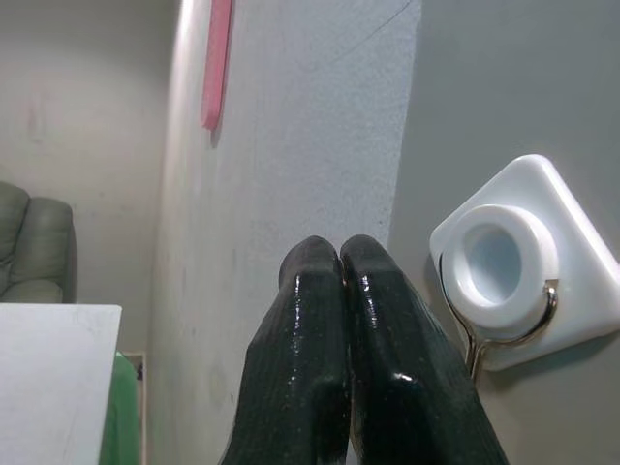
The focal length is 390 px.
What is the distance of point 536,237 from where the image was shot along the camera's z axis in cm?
8.5

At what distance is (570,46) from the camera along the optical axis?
90 millimetres

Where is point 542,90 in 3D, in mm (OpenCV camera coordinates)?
(57, -34, 95)

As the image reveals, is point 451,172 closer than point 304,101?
Yes

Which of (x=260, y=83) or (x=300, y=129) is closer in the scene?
(x=300, y=129)

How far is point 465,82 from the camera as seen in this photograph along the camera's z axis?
12.0cm

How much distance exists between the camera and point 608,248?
0.251 ft

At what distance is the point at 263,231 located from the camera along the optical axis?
308mm

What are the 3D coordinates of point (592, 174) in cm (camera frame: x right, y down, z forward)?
(5.9, -1.1, 8.1)

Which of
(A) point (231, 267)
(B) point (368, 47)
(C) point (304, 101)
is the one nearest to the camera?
(B) point (368, 47)

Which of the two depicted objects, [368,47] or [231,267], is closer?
[368,47]

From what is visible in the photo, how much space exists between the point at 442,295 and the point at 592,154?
0.184 ft

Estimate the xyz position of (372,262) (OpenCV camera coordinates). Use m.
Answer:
(0.013, 0.007, 0.081)

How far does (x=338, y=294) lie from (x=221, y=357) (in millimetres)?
367

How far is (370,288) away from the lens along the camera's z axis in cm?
7.1

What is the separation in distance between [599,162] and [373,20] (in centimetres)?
12.6

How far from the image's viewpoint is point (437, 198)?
5.00 inches

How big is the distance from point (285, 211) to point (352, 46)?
11.5cm

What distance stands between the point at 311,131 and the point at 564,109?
6.21 inches

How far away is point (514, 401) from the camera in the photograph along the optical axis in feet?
0.31

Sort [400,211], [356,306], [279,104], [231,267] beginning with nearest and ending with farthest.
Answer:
[356,306], [400,211], [279,104], [231,267]

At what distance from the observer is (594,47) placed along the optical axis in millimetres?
85

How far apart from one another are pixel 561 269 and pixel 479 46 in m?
0.07
